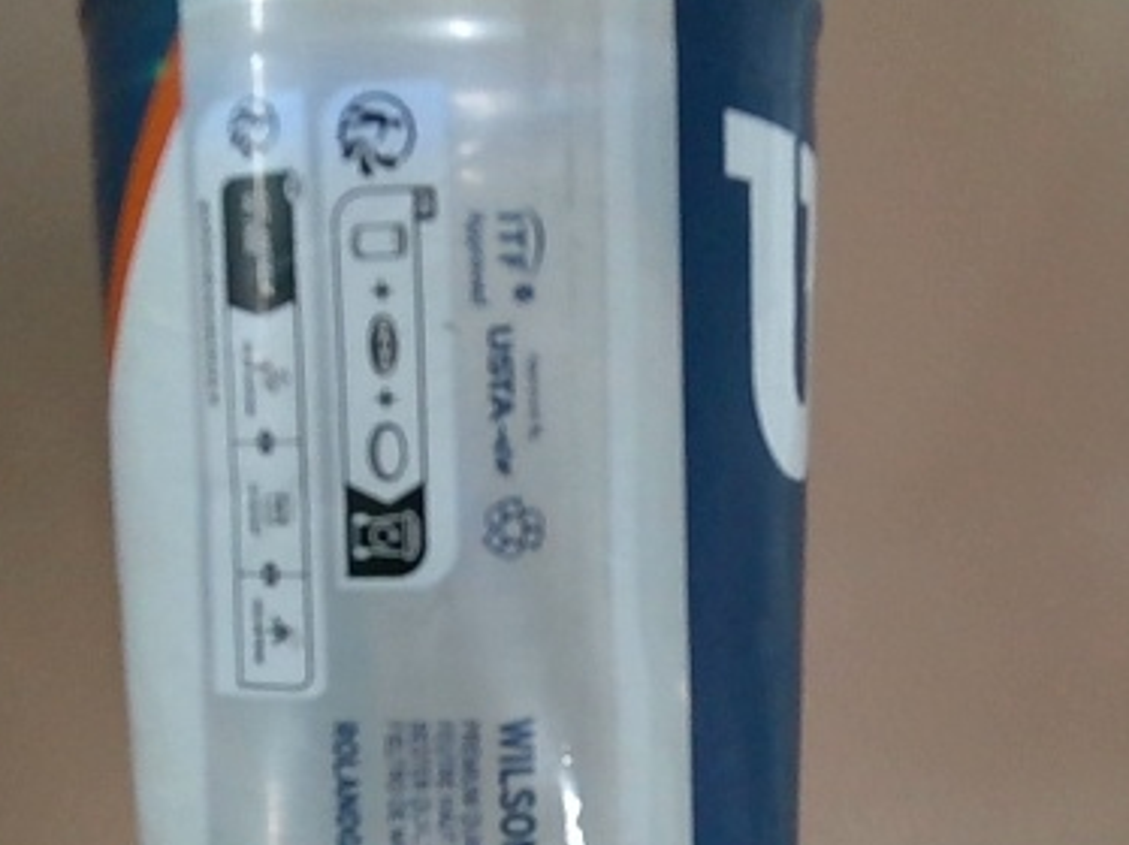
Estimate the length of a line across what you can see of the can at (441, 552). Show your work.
Real span ≈ 5.5 cm
Endpoints: (119, 552), (804, 552)
Span in pixels = 804 - 119 = 685 px
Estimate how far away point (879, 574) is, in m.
0.313
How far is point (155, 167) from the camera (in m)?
0.086
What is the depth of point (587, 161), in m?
0.084
